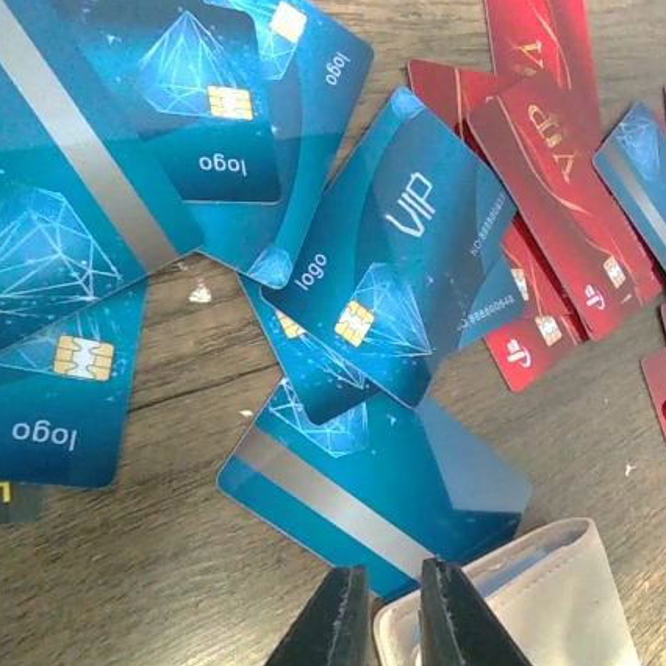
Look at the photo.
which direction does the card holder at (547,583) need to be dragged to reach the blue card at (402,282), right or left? left
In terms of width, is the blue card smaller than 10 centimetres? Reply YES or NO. YES.
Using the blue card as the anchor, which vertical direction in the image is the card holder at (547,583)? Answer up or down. down
